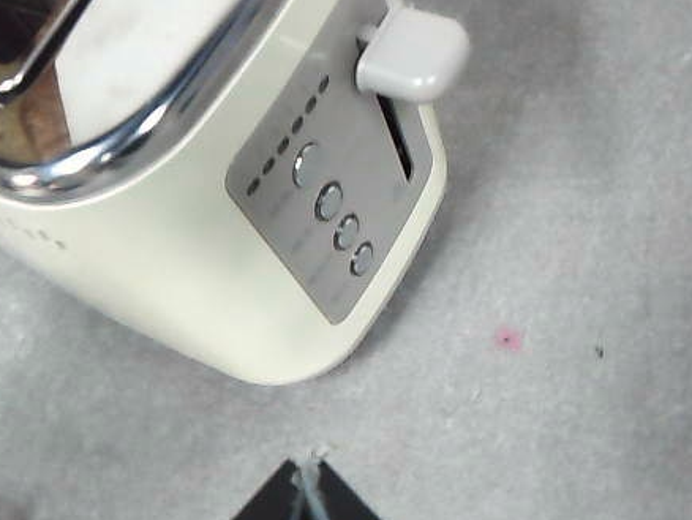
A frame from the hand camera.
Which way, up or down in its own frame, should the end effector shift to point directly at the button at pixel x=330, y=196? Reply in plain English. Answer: In gripper coordinates, pointing straight at the button at pixel x=330, y=196 requires the gripper to move up.
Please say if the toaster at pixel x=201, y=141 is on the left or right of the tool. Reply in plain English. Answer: In the photo, the toaster at pixel x=201, y=141 is found to the left of the gripper.
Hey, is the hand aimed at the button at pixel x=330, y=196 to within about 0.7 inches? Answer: No.
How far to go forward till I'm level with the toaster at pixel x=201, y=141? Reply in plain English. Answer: Looking down the gripper's axis, the fingertips are behind the toaster at pixel x=201, y=141 by 7.3 centimetres.
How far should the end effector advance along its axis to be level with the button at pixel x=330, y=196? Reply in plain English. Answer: Moving straight along its axis, the tool tip reaches the level of the button at pixel x=330, y=196 after 12.3 centimetres.
